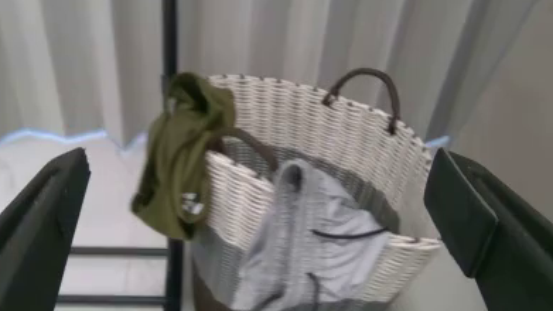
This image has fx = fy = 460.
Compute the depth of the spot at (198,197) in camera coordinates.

Close to 65.4 centimeters.

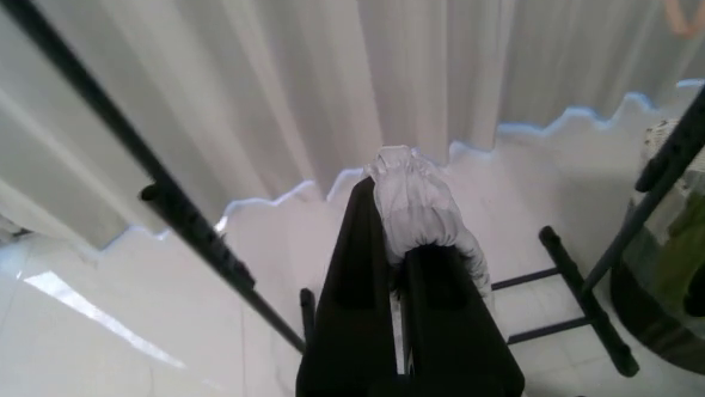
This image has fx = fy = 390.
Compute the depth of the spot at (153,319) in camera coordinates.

Close to 115.2 centimeters.

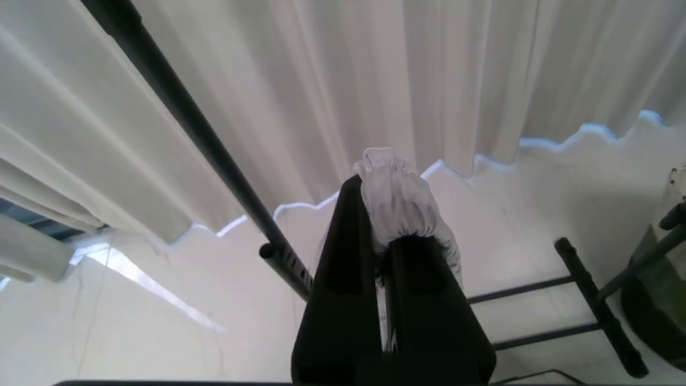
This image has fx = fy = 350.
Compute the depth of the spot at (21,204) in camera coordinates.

Close to 119.8 centimeters.

